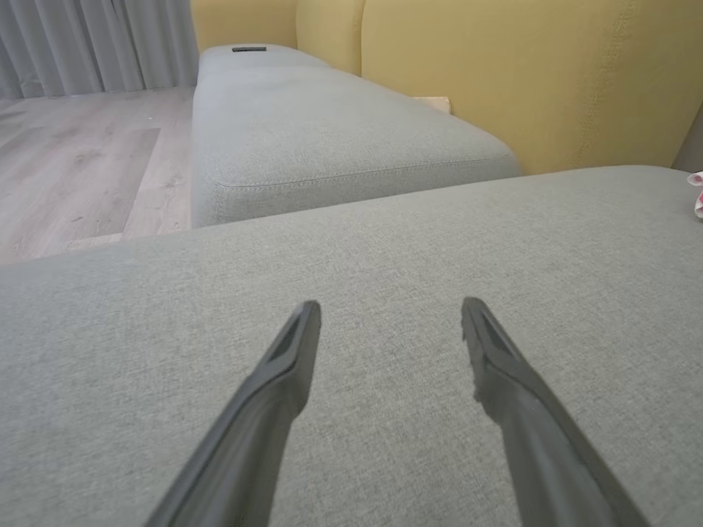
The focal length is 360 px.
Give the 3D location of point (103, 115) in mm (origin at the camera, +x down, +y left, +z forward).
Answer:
(-926, 1543, 2381)

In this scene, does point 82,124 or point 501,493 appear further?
point 82,124

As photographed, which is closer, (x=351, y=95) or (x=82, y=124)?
(x=351, y=95)

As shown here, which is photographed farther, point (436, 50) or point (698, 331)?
point (436, 50)

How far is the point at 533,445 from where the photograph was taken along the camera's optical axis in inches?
2.32

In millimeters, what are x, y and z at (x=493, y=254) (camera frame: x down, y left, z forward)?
(-7, -101, 248)

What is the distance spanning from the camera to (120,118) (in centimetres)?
232.3

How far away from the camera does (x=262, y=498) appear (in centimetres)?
6.6

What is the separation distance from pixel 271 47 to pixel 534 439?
2.337m

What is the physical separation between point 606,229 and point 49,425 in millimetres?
378

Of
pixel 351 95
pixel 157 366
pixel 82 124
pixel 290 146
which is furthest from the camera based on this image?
pixel 82 124

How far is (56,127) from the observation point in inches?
84.77

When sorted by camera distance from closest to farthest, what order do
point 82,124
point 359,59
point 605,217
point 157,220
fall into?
1. point 605,217
2. point 157,220
3. point 359,59
4. point 82,124

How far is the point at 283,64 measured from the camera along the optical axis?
1.391 m

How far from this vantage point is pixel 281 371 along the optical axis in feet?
0.259

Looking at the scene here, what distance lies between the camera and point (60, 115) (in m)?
2.430

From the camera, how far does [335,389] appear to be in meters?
0.161

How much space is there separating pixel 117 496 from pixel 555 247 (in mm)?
283

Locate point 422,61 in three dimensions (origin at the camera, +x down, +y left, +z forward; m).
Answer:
(-0.570, -0.200, 1.011)

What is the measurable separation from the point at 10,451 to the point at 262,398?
14.7 cm

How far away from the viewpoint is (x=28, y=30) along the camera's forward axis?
9.027 feet

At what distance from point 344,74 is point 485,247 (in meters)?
1.159

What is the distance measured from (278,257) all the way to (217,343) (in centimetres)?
8.7
